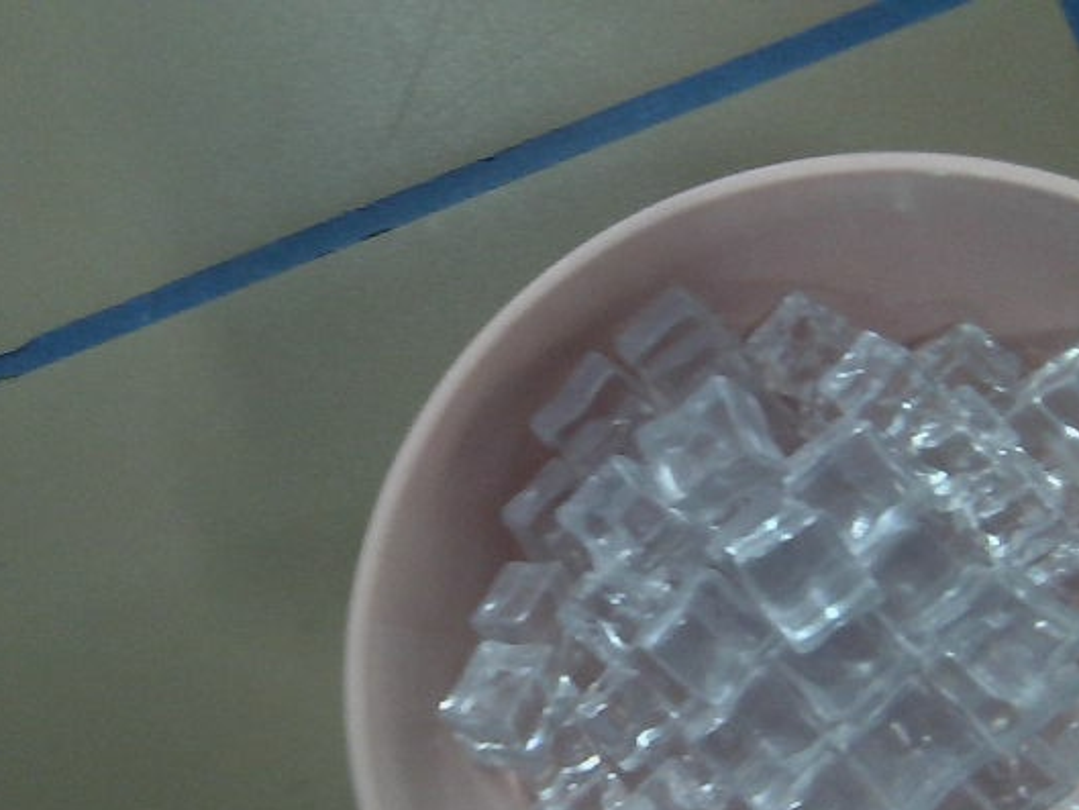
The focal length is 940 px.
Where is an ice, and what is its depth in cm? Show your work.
Pixel: (796, 566)
Edge pixels: (766, 520), (839, 626)
Size in the image = √((839 - 766)² + (626 - 520)²) = 129 px
Physical size ≈ 2.8 cm
Depth = focal length · physical size / size in the image = 940 · 2.8 / 129 = 20.4 cm
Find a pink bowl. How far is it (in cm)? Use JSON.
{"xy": [918, 243], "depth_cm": 19.7}
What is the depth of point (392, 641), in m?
0.196
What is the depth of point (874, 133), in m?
0.270
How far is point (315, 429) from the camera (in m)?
0.288
